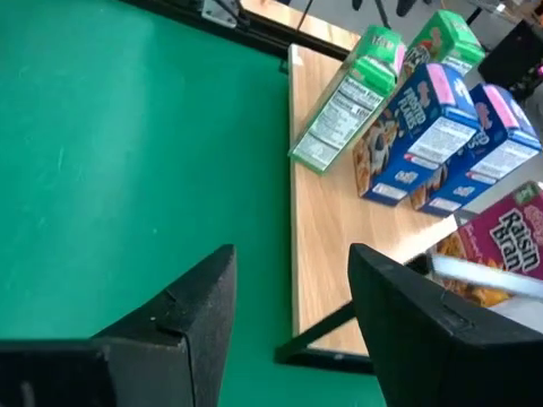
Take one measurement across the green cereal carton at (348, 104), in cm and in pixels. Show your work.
Physical size ~ 13.7 cm
Endpoints: (307, 166), (397, 34)
Size in pixels = sqrt((397 - 307)**2 + (166 - 34)**2) = 160 px
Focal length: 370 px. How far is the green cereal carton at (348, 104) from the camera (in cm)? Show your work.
Depth = focal length * physical size / size in pixels = 370 * 13.7 / 160 = 31.7 cm
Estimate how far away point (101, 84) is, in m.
0.395
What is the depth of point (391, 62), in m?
0.284
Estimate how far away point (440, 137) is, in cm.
30.2
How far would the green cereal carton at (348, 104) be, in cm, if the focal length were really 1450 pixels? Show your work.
Depth = focal length * physical size / size in pixels = 1450 * 13.7 / 160 = 124.2 cm
